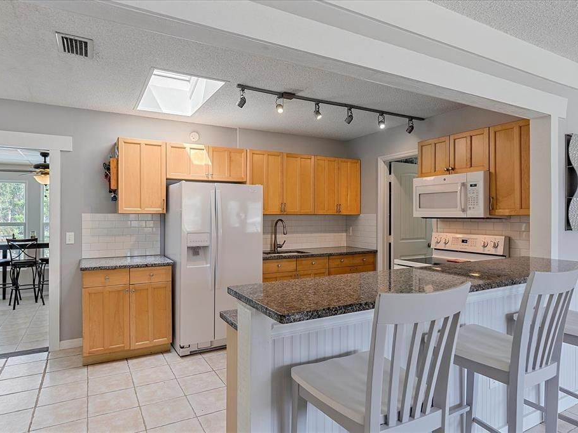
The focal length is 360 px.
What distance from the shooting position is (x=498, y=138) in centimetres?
318

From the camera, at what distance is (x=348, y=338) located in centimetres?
158

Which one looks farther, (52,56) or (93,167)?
(93,167)

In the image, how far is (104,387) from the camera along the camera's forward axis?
9.34 feet

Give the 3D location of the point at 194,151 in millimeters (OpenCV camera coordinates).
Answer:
(-1045, -723, 3979)

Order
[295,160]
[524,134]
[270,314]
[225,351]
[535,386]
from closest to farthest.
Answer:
1. [270,314]
2. [535,386]
3. [524,134]
4. [225,351]
5. [295,160]

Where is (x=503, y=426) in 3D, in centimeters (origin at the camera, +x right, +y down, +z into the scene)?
(130, 127, 220)

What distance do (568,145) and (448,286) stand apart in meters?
1.93

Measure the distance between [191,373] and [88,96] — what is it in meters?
2.67

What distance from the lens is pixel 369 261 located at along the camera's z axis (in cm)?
473

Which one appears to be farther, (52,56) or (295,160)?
(295,160)

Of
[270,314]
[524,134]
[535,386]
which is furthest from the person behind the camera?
[524,134]

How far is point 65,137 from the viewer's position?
3595 mm

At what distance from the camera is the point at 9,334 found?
4052mm

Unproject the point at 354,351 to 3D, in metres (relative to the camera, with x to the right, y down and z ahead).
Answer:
(0.29, 0.59, 1.59)

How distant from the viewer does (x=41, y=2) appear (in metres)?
1.26

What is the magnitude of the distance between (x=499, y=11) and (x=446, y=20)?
30 centimetres

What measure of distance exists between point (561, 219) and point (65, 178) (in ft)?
14.4

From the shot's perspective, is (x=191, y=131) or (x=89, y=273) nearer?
(x=89, y=273)

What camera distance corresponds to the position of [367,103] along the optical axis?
11.7 ft

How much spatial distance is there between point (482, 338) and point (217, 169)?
3165 mm

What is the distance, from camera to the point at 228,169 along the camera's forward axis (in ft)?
13.7

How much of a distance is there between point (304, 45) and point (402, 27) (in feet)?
1.83
